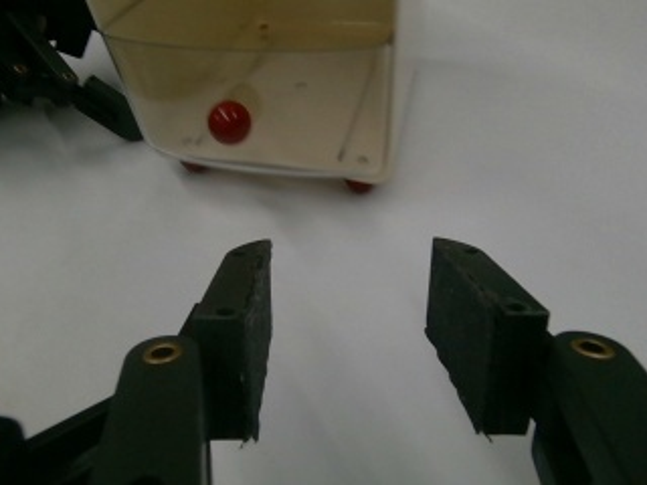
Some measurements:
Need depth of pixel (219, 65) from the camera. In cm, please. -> 16.7 cm
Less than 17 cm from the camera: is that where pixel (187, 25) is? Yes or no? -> No
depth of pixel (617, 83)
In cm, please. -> 27.4 cm
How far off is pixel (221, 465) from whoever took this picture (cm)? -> 14.2 cm
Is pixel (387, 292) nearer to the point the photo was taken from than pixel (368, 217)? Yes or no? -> Yes
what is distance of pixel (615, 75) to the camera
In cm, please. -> 28.1 cm
